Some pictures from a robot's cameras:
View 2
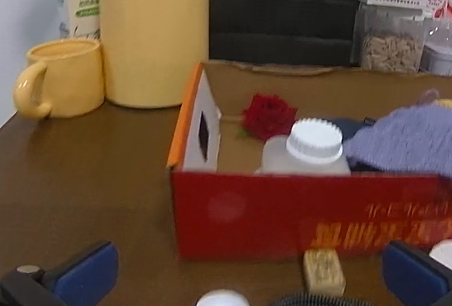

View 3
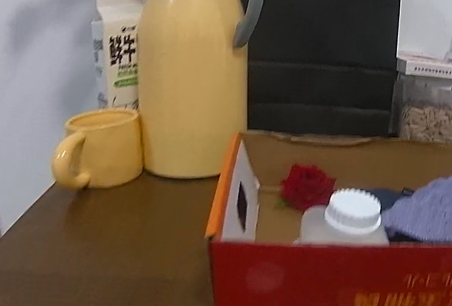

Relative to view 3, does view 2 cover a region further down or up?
down
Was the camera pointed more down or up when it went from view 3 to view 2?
down
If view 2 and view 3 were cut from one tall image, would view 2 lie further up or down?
down
